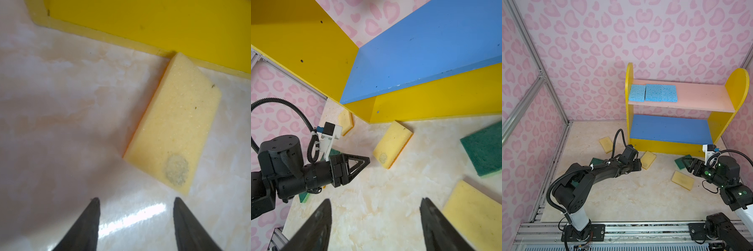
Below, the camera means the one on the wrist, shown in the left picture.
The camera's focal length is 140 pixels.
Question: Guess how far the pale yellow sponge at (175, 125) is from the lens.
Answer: Somewhere near 13.2 centimetres.

